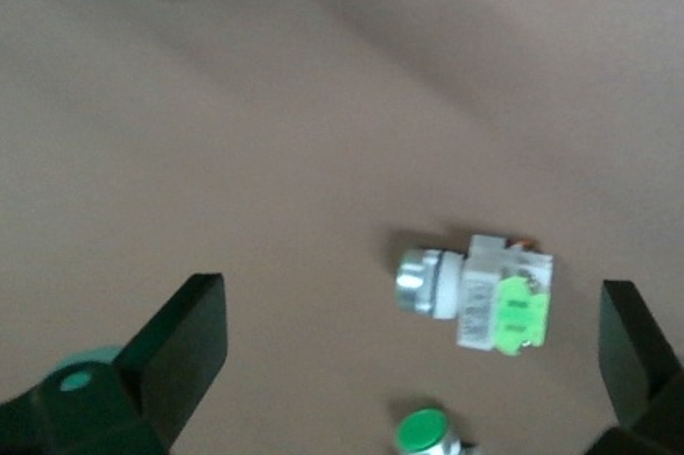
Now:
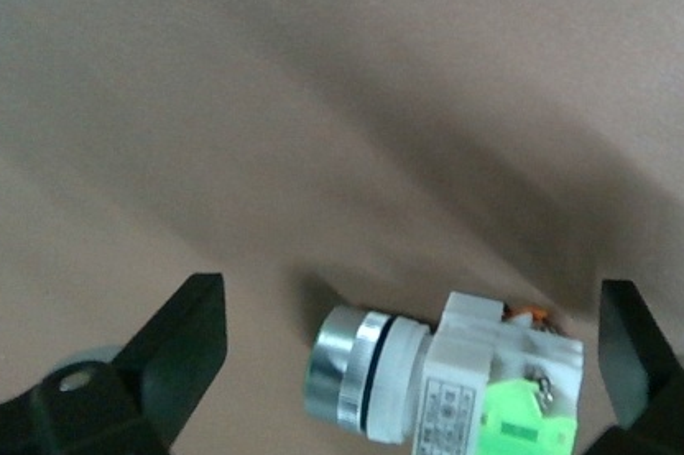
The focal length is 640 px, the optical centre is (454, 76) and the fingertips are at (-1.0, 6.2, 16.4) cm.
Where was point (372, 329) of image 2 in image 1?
[432, 258]
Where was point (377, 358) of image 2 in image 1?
[437, 273]
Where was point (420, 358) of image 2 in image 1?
[460, 272]
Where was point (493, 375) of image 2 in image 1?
[502, 275]
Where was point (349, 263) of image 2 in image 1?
[412, 223]
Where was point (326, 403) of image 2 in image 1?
[408, 301]
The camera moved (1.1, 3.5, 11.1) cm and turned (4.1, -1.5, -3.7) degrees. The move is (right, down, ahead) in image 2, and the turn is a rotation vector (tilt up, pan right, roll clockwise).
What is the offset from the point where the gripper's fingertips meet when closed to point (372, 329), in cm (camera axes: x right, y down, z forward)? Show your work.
In image 1: (432, 258)
Lens distortion: small
Without the rotation = (432, 258) rotated by (-4.1, 1.5, 3.7) degrees = (435, 307)
Shift in x = 435 - 372 = 63 px
Pixels from centre = 435 - 454 = -19 px
Depth = (focal length * move right - pixels from centre * move ahead) / shift = (640 * 1.1 - (-19) * 11.1) / 63 = (704 - (-210.9)) / 63 = 914.9 / 63 = 14.5 cm
Right of the camera = (x - centre x) * depth / focal length = (372 - 454) * 14.5 / 640 = -1.9 cm
Down from the camera = (y - centre y) * depth / focal length = (329 - 76) * 14.5 / 640 = 5.7 cm
Offset = (right, down, depth) - fingertips = (-1.9, 5.7, 14.5) - (-1.0, 6.2, 16.4) = (-0.9, -0.5, -1.9) cm
If I closed now, would that point be between the fingertips? yes
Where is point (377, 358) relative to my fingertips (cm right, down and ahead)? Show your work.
In image 1: (437, 273)
Lens distortion: small
Without the rotation = (437, 273) rotated by (-4.1, 1.5, 3.7) degrees = (439, 323)
Shift in x = 439 - 377 = 62 px
Pixels from centre = 439 - 454 = -15 px
Depth = (focal length * move right - pixels from centre * move ahead) / shift = (640 * 1.1 - (-15) * 11.1) / 62 = (704 - (-166.5)) / 62 = 870.5 / 62 = 14.0 cm
Right of the camera = (x - centre x) * depth / focal length = (377 - 454) * 14.0 / 640 = -1.7 cm
Down from the camera = (y - centre y) * depth / focal length = (358 - 76) * 14.0 / 640 = 6.2 cm
Offset = (right, down, depth) - fingertips = (-1.7, 6.2, 14.0) - (-1.0, 6.2, 16.4) = (-0.7, 0.0, -2.4) cm
If I closed now, would that point be between the fingertips? yes
